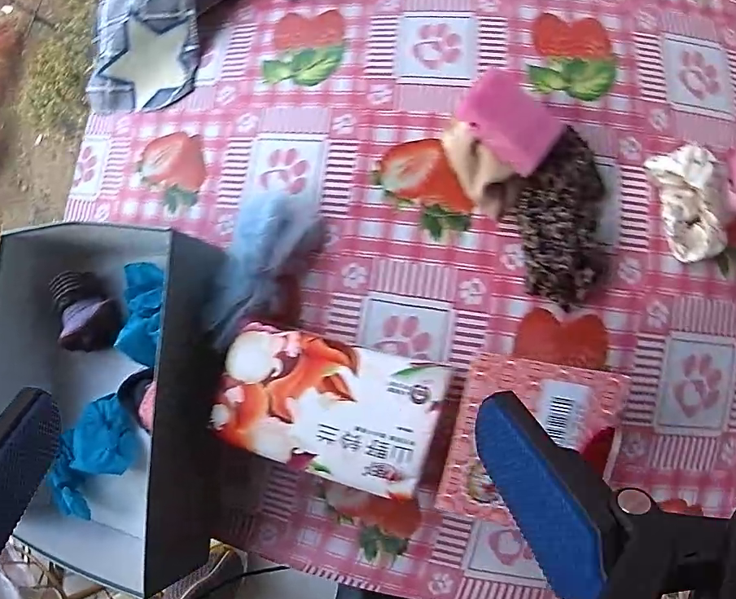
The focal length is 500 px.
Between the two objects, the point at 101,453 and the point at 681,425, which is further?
the point at 101,453

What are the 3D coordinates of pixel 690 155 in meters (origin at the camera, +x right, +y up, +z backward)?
(0.240, 0.093, -0.300)

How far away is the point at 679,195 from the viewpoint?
1.065 ft

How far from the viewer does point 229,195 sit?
1.408 feet

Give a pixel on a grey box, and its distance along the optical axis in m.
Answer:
(178, 343), 0.339 m

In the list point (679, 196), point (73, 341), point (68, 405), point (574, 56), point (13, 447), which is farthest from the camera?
point (68, 405)

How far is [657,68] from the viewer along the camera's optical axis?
0.352m

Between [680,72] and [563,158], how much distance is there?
0.164 meters

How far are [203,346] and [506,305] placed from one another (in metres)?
0.230

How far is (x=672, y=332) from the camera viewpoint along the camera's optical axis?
338 millimetres

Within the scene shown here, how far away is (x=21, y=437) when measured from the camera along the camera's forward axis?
0.264 feet

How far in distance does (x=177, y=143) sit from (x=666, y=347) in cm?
47.2

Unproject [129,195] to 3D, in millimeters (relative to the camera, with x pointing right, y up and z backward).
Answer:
(-239, 104, -456)

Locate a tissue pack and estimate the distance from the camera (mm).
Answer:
(333, 416), 323 mm

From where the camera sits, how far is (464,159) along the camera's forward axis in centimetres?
34.3

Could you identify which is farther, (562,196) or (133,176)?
(133,176)

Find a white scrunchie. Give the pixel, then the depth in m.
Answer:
[688,200], 0.320 m

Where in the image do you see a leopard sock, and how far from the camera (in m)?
(562, 222), 0.321 m

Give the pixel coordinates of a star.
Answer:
(155, 63)

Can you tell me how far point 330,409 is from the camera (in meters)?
0.324

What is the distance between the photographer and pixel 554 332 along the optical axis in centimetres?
36.0

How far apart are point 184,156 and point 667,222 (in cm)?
42.7
